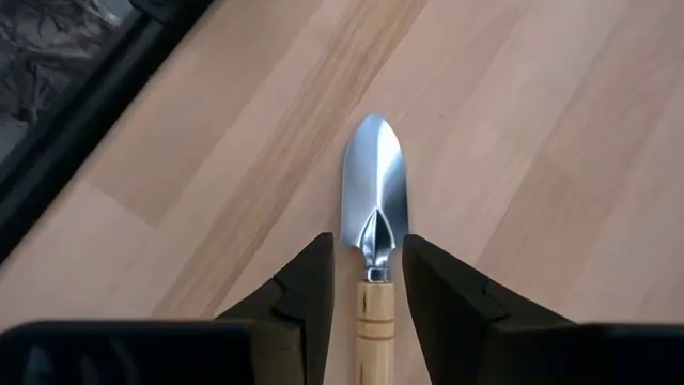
<question>How far above or below the gripper's pointing line does the wooden handle at (375, 333) sit in the in-hand camera?</question>
<answer>down: 55 mm</answer>
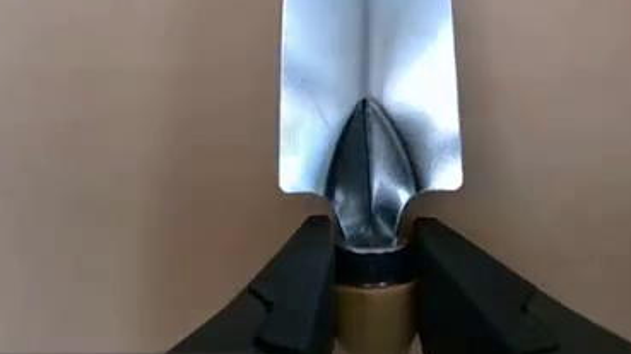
<question>How far above or below the gripper's pointing line does the blade at (368, 33) sit in the in-hand camera?</question>
<answer>up: 41 mm</answer>
